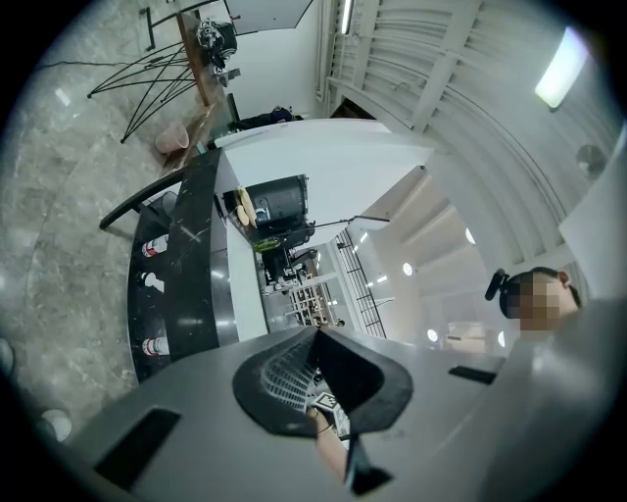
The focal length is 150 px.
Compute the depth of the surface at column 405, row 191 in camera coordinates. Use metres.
Its depth is about 5.678 m.
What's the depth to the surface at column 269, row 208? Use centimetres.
Depth: 162.6 cm.
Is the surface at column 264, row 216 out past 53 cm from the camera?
yep
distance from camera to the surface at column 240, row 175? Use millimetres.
The depth is 1031 mm.
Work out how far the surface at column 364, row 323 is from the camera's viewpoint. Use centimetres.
580.4 cm.
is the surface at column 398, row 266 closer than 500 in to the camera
yep
